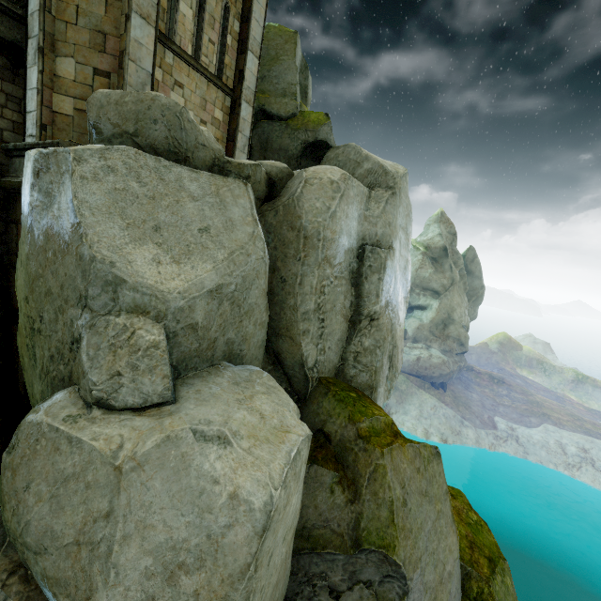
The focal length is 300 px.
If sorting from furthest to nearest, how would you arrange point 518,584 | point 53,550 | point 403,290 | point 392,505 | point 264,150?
point 518,584
point 264,150
point 403,290
point 392,505
point 53,550

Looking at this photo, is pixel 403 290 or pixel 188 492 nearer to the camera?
pixel 188 492

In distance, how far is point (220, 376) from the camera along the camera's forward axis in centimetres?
614

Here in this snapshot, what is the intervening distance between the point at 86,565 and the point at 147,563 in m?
0.81

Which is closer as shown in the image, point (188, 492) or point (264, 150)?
point (188, 492)

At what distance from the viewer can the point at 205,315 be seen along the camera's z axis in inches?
234

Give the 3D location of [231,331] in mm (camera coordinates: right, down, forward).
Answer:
(-1545, 683, 6727)

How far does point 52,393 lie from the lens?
5.52 metres

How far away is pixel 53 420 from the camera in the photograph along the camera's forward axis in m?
4.45

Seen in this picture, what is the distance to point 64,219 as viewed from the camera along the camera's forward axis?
5.22m

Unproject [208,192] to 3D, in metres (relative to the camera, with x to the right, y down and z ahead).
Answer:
(-2.08, -2.42, 6.75)

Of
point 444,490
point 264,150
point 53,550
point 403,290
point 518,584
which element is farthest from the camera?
point 518,584

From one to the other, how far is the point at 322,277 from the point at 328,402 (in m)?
3.66

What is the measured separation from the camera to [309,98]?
54.5 feet

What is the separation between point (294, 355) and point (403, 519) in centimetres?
487

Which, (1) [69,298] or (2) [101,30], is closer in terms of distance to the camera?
(1) [69,298]

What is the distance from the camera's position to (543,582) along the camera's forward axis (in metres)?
28.4

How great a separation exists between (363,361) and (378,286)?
8.67ft

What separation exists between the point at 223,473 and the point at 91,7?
35.8 feet

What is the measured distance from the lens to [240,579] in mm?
3822

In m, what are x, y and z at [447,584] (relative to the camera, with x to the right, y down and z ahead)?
(3.90, 7.54, 7.98)

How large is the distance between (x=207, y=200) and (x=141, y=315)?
9.88 feet

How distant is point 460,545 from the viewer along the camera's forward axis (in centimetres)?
1002
